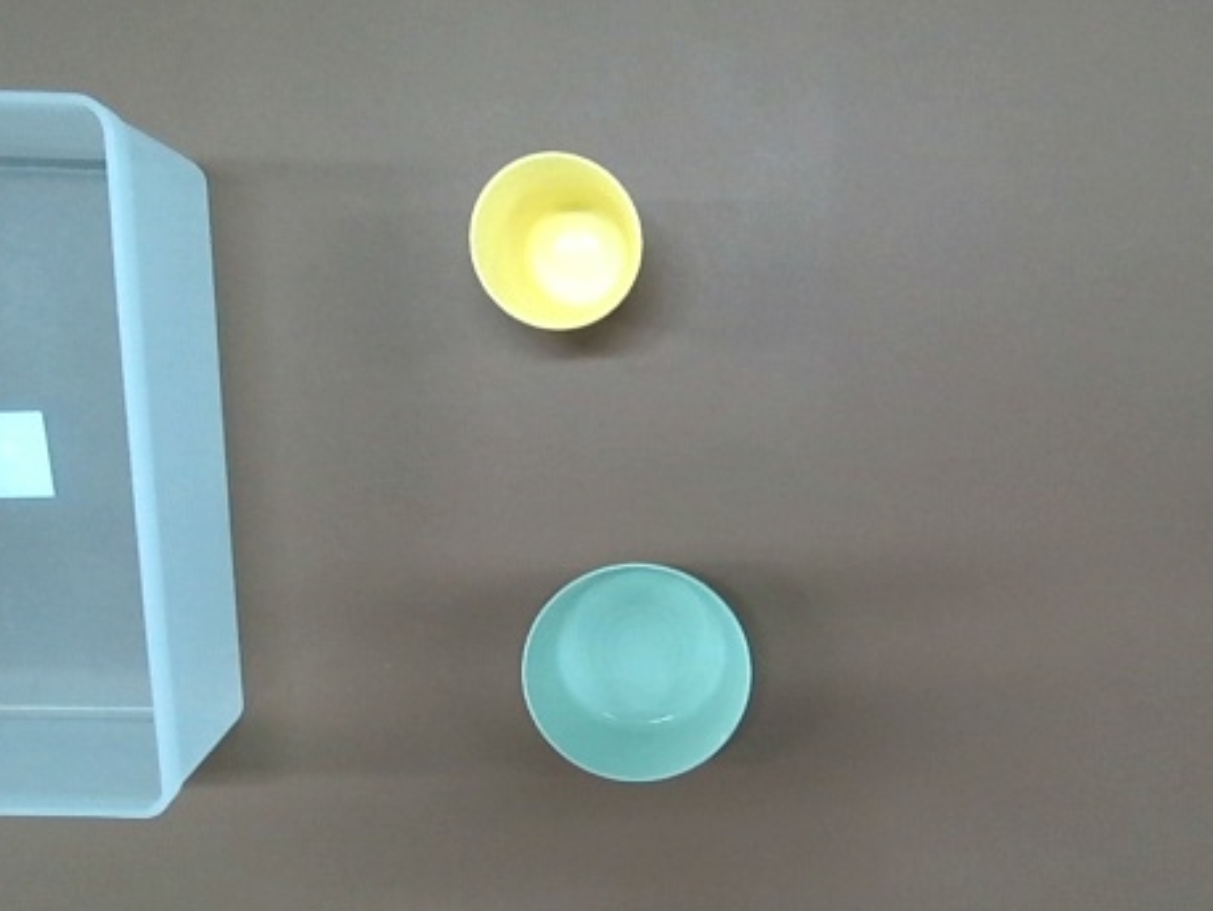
(1) For the pale green bowl at pixel (636, 673), is its width over 4 inches?
Solution: yes
(2) What's the camera's distance to the yellow cup at pixel (557, 242)? Round it.
Solution: approx. 21 inches
